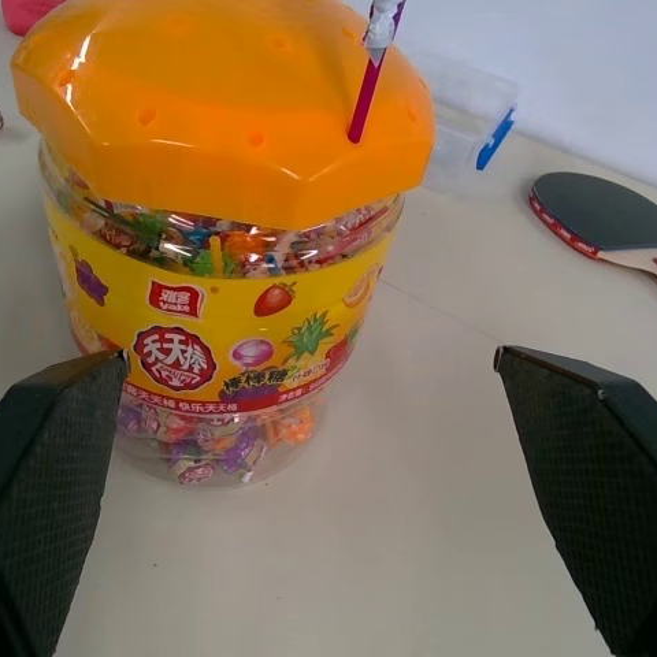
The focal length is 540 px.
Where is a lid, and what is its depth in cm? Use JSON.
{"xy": [190, 106], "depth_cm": 13.7}
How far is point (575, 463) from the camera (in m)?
0.077
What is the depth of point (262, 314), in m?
0.177
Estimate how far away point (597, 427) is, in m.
0.072
